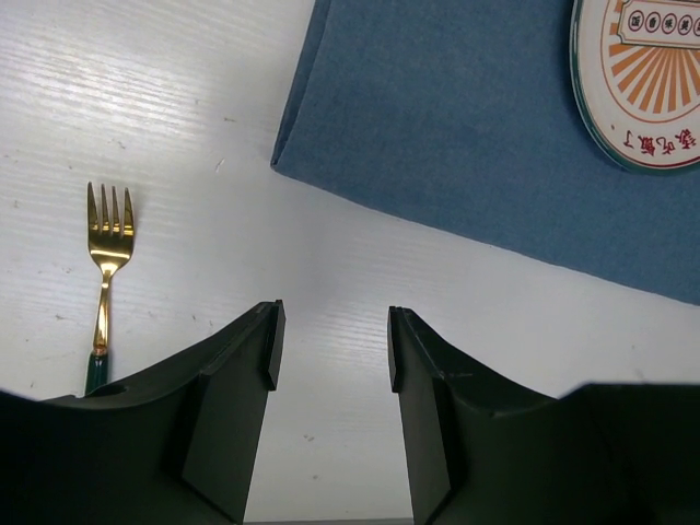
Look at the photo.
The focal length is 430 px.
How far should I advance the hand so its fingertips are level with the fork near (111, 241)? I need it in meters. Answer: ~0.083 m.
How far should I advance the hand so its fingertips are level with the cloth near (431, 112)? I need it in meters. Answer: ~0.161 m.
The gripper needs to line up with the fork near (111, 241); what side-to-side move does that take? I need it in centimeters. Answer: 13.2 cm to the left.
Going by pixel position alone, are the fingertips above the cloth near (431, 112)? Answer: No.
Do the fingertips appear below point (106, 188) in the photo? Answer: Yes.
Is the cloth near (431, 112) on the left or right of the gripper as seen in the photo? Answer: Right.
